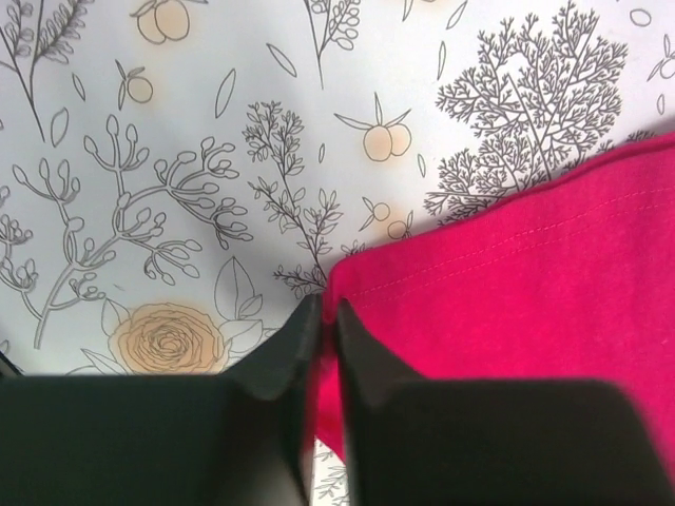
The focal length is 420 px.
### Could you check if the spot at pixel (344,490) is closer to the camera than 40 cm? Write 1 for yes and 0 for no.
1

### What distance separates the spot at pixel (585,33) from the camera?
I'd estimate 11.9 cm.

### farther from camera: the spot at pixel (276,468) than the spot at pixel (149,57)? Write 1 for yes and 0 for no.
0

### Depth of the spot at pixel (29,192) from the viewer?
Looks like 12.2 cm.

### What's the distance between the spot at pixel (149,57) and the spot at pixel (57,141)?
I get 3.6 cm.

